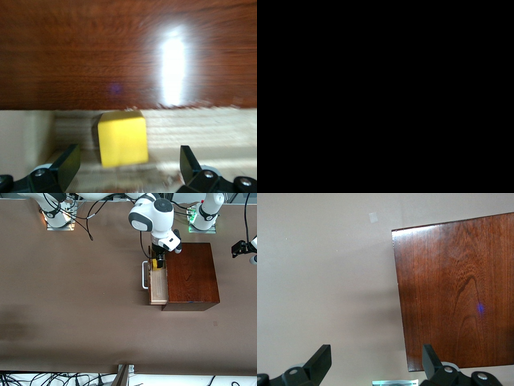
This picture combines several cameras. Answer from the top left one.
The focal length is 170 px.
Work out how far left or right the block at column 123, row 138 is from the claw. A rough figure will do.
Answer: 1 centimetre left or so.
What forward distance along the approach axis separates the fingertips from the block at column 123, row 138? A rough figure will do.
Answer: Roughly 2 centimetres ahead of the tips.
